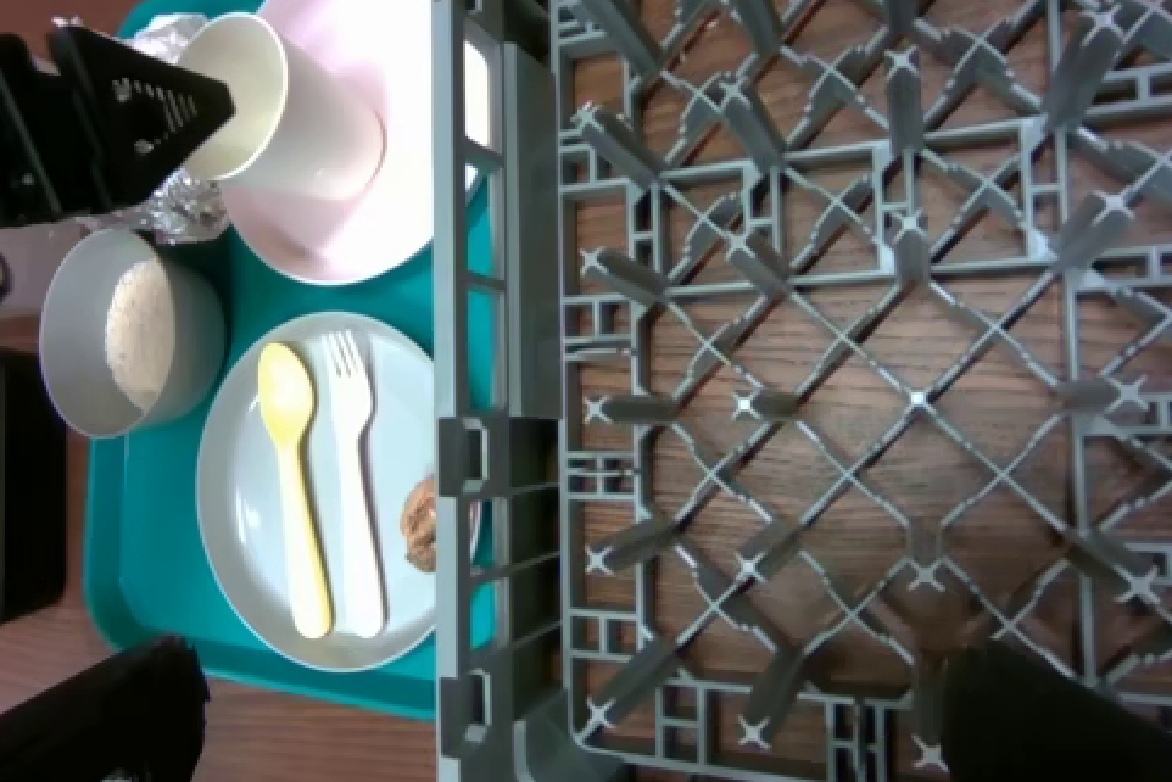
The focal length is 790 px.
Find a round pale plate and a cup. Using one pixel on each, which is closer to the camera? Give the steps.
Round pale plate: pixel (240, 517), depth ≈ 45.4 cm
Cup: pixel (298, 144), depth ≈ 36.4 cm
Compare the depths: 36.4 < 45.4
Answer: cup
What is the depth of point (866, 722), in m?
0.310
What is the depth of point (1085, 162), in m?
0.289
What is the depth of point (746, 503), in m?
0.334
